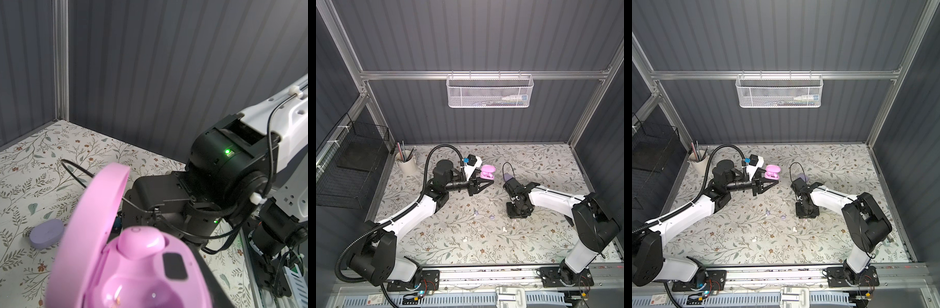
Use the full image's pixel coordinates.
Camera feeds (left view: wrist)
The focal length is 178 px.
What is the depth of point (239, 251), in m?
0.437
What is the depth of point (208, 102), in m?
0.625
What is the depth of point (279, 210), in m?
0.369
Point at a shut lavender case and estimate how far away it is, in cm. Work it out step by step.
Location: (46, 233)
Opposite edges: (41, 223), (52, 244)
Size in the image = √((52 − 41)² + (244 − 223)²) = 24 px
True size ≈ 4.5 cm
Depth = focal length × true size / size in the image = 178 × 4.5 / 24 = 33.4 cm
